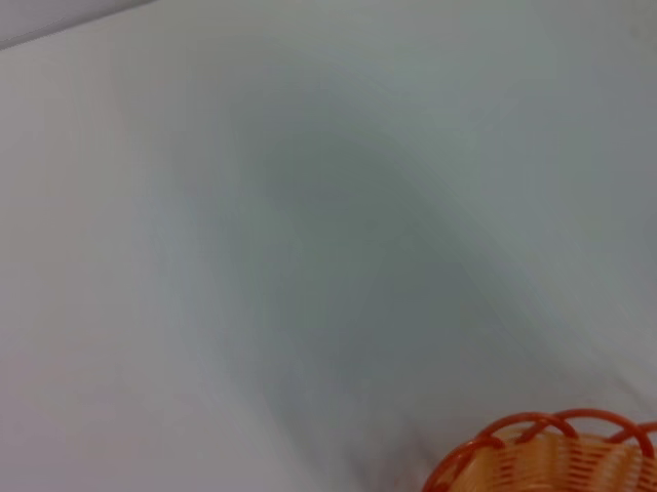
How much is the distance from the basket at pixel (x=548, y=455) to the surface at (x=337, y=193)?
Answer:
Approximately 6.0 in
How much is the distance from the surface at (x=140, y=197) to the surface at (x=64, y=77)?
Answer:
Approximately 3.3 in
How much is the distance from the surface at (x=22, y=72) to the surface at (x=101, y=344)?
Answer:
Approximately 6.1 in
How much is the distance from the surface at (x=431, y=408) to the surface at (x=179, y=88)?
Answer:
Approximately 8.0 in
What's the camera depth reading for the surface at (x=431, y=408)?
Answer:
Approximately 10.8 in
